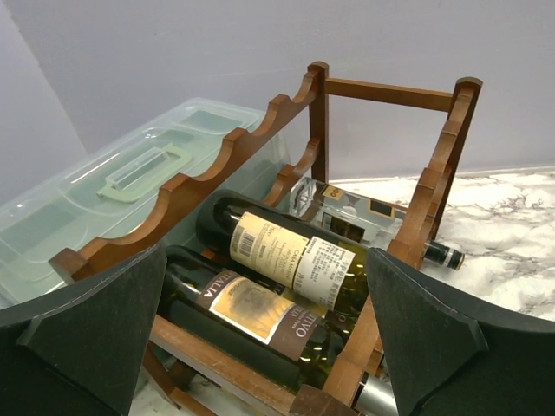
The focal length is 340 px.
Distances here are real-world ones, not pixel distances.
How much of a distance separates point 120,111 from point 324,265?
518 millimetres

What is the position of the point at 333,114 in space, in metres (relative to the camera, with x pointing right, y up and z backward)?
(0.100, 0.182, -0.637)

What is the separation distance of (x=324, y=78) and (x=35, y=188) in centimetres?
41.2

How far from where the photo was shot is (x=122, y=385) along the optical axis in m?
0.11

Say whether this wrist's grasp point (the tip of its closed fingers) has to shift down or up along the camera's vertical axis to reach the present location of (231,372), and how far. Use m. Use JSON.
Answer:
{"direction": "down", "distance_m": 0.073}

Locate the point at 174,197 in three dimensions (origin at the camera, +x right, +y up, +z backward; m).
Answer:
(-0.100, 0.014, -0.321)

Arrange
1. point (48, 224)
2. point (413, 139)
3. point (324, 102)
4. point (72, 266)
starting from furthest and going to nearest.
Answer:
point (413, 139), point (324, 102), point (48, 224), point (72, 266)

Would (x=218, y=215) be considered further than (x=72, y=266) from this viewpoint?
Yes

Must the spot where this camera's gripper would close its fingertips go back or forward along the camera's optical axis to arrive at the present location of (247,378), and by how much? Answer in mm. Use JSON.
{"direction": "forward", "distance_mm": 41}

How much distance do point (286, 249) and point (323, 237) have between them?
4.0 cm

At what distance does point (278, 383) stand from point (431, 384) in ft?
0.67

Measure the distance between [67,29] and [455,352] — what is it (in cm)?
68.2

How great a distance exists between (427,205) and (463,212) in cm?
40.6

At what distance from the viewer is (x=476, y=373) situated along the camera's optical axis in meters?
0.07

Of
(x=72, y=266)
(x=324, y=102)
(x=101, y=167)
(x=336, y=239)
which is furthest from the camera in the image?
(x=324, y=102)

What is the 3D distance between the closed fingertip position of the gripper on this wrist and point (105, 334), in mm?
70

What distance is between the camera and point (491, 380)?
0.206 ft

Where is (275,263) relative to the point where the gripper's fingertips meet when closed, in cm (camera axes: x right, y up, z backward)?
(0.2, -3.3, -19.6)

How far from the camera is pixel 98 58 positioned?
56.9cm

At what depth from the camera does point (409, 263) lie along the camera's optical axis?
22.2 centimetres

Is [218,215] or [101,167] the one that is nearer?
[218,215]

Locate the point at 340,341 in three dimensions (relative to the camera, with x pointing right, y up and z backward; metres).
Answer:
(0.049, -0.106, -0.277)

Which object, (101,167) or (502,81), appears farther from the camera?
(502,81)

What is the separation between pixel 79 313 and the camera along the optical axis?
8.5 centimetres

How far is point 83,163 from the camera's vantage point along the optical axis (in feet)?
1.48

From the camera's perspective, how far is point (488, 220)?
1.959 feet

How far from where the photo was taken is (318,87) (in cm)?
50.4
